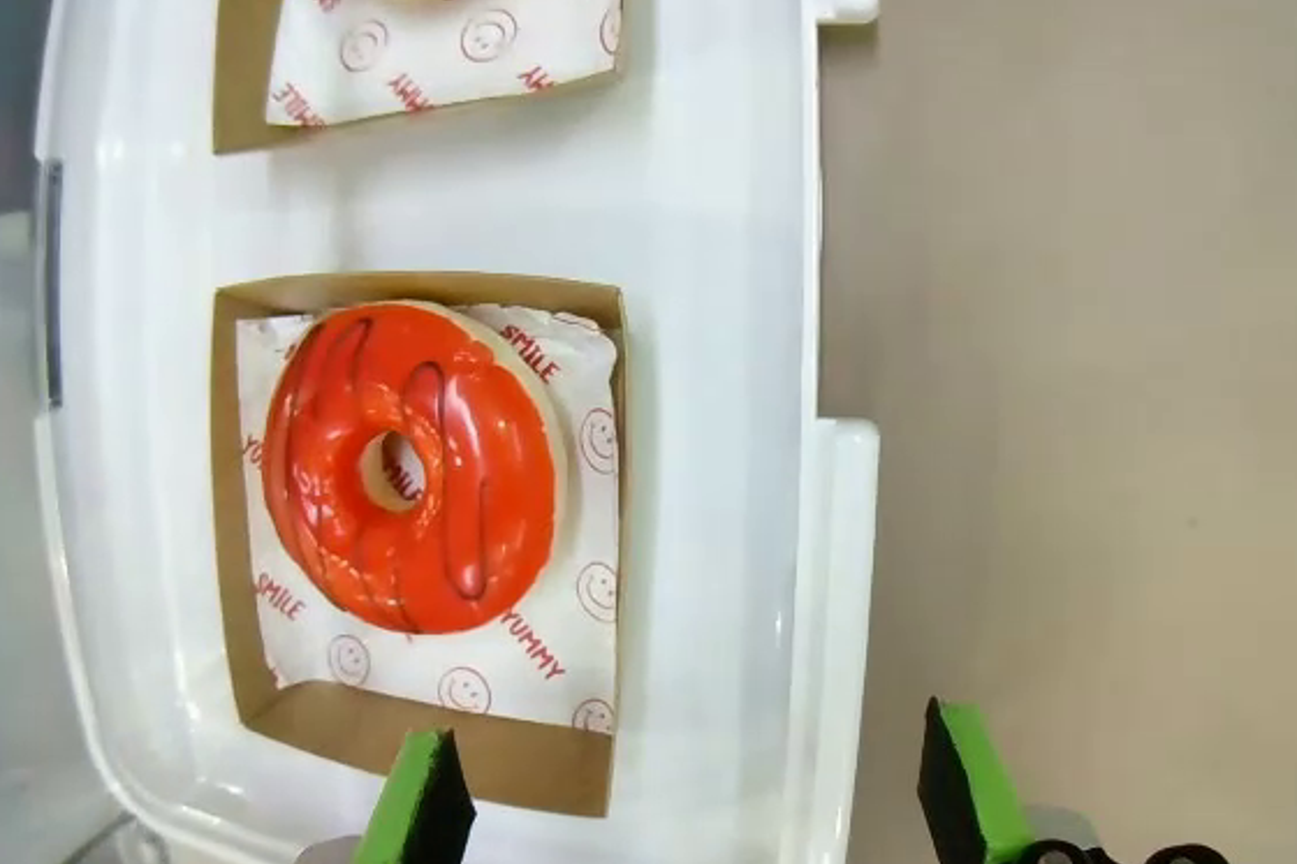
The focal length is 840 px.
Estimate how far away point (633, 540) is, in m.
0.234
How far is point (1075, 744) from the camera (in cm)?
21.6
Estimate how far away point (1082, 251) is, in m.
0.194
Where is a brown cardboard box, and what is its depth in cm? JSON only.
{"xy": [547, 767], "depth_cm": 23.9}
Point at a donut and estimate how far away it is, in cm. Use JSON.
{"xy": [434, 564], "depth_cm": 21.5}
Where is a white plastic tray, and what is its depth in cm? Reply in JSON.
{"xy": [665, 184], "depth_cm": 21.7}
